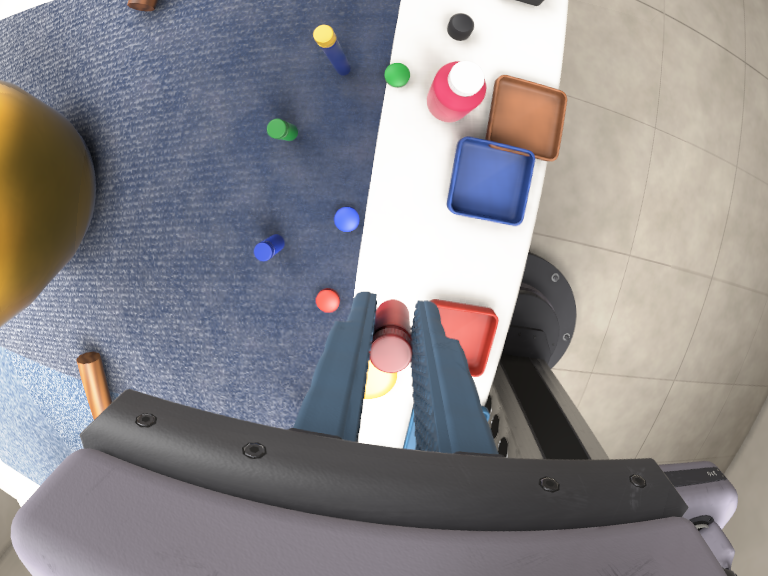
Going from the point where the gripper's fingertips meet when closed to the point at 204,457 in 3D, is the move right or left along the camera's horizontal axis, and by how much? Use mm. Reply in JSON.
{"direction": "left", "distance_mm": 38}

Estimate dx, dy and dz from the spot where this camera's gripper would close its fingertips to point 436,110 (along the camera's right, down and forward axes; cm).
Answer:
(4.7, -19.2, 15.6)

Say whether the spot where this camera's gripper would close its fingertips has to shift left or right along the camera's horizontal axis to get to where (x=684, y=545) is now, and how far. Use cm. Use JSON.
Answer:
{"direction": "right", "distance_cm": 5.2}

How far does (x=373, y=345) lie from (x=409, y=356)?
0.018 meters

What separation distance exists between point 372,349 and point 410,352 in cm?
1.8

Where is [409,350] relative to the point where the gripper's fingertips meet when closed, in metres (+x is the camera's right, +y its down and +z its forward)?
(0.007, 0.013, -0.027)

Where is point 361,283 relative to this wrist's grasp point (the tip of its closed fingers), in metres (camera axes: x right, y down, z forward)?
(-0.032, -0.021, 0.260)

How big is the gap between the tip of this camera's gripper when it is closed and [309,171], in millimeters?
280

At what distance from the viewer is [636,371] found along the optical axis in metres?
1.289

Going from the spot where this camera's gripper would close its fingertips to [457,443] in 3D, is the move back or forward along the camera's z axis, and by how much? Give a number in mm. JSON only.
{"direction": "back", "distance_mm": 113}

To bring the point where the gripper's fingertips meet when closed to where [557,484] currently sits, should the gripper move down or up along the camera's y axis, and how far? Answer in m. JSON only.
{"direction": "down", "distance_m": 0.024}

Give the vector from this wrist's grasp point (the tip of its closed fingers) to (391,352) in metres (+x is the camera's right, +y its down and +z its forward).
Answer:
(-0.002, 0.014, -0.026)

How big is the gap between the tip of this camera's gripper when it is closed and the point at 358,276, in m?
0.261

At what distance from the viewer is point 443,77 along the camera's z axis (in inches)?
11.93

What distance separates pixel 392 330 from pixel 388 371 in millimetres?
20

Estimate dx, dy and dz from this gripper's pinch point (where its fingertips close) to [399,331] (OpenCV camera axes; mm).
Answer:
(2, 5, -23)

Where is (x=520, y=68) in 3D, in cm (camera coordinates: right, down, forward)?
(15.6, -25.0, 38.3)

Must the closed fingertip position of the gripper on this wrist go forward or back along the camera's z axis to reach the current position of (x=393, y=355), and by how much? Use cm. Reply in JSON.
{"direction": "back", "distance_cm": 2.6}

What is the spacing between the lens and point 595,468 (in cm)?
7.3

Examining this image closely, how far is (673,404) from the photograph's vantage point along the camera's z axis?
1336mm
